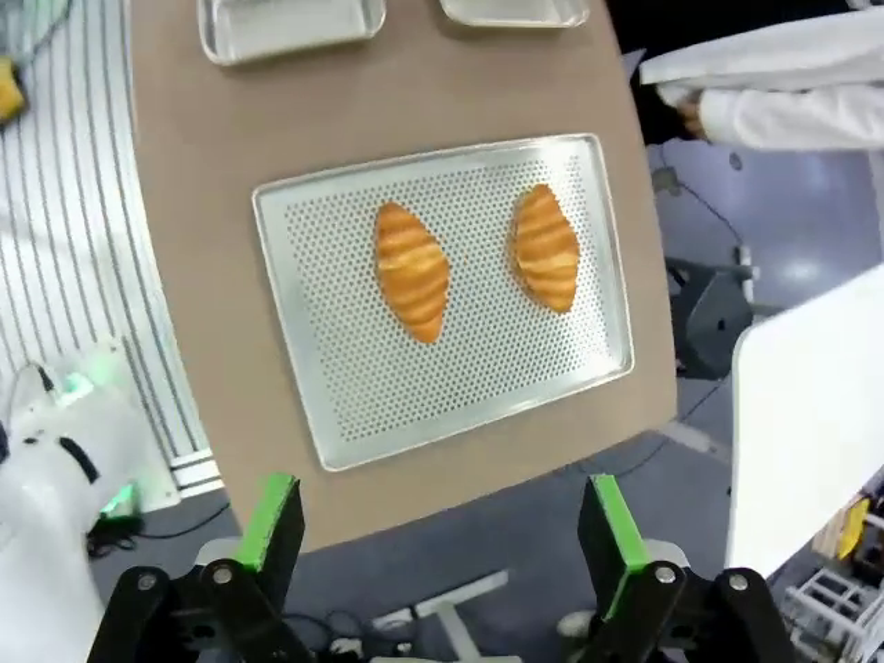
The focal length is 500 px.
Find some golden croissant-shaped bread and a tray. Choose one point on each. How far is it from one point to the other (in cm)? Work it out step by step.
Golden croissant-shaped bread: pixel (412, 263), depth ≈ 48.0 cm
Tray: pixel (381, 392), depth ≈ 53.6 cm
Difference in the image plane ≈ 13.6 cm
Depth difference = 53.6 - 48.0 = 5.6 cm
Total distance = √(difference in the image plane² + depth difference²) = √(13.6² + 5.6²) = 14.7 cm
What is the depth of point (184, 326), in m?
0.464
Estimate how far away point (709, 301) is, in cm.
126.8
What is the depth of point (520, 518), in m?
1.680
